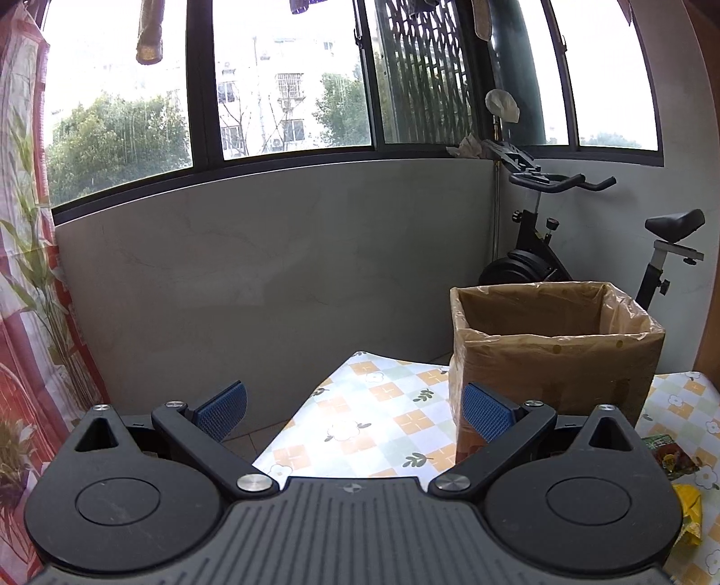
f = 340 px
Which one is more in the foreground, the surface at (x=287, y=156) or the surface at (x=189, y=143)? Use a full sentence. Between the surface at (x=287, y=156) and the surface at (x=189, y=143), the one more in the foreground is the surface at (x=189, y=143).
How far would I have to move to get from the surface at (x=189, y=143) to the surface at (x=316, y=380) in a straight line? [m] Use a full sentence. The real-world distance between the surface at (x=189, y=143) and the surface at (x=316, y=380) is approximately 1.09 metres.
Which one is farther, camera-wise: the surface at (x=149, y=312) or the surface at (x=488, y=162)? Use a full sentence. Ranking the surface at (x=149, y=312) and the surface at (x=488, y=162) by depth, the farther comes out as the surface at (x=488, y=162).
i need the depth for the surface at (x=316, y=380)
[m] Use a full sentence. From the lens, the surface at (x=316, y=380) is about 1.40 metres away.
